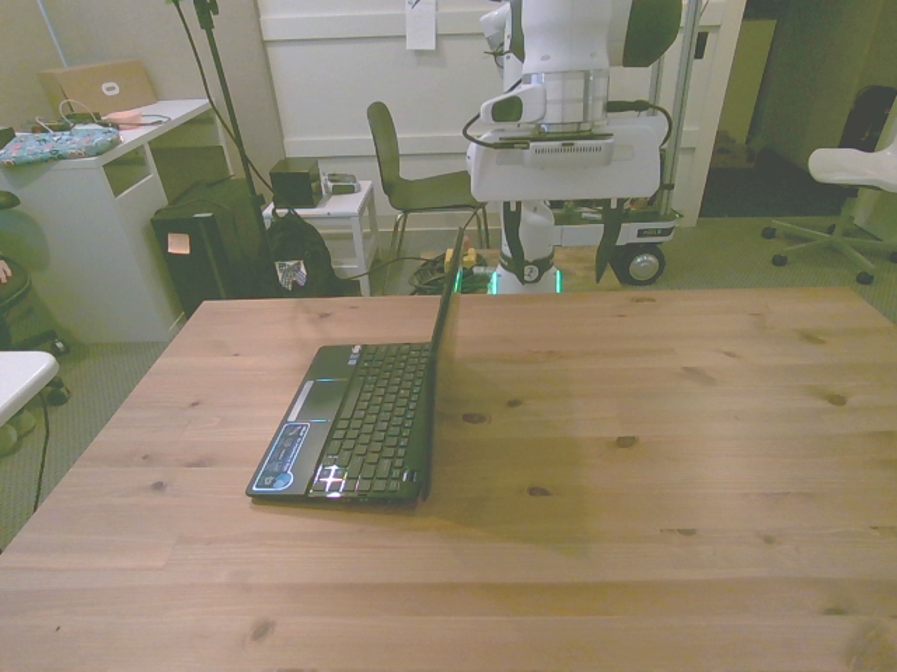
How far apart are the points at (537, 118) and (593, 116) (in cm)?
5.4
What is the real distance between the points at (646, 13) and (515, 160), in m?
0.193
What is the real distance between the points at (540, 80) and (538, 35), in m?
0.038
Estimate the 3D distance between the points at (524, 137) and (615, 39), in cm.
14.7
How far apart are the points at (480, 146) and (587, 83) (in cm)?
11.8
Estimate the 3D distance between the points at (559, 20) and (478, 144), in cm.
13.3
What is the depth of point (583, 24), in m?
0.496
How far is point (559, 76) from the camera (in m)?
0.514
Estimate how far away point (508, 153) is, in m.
0.576
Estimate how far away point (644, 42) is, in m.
0.573
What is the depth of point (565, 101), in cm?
52.2
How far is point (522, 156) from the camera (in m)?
0.575
